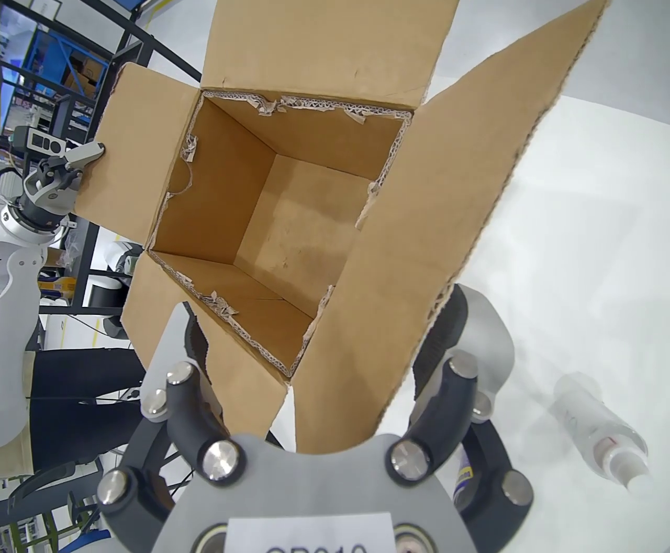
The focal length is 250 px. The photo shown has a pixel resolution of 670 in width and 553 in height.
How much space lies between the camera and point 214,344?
0.265 m

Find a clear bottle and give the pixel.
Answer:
[599,434]

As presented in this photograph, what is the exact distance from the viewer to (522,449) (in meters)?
0.243

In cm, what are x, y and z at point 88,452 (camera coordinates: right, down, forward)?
(-67.1, 48.8, 66.9)

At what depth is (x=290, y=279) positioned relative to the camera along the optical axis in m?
0.423

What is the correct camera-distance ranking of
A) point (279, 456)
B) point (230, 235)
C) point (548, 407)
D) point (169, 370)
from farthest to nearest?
1. point (230, 235)
2. point (548, 407)
3. point (169, 370)
4. point (279, 456)

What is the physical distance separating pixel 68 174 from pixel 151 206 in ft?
0.403

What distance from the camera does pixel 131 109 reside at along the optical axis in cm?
32.4

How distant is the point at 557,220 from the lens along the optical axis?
0.244 meters

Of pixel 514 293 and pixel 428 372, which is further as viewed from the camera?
pixel 514 293

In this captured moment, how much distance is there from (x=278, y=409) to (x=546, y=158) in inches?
14.69

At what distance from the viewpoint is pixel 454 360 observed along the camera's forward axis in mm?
74

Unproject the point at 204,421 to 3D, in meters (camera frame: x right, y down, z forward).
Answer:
(-0.033, 0.039, 0.068)

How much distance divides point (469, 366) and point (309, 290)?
1.103ft

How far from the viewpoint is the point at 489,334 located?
8.0 cm

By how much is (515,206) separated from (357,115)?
0.659ft

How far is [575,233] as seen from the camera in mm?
235

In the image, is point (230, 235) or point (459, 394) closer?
point (459, 394)
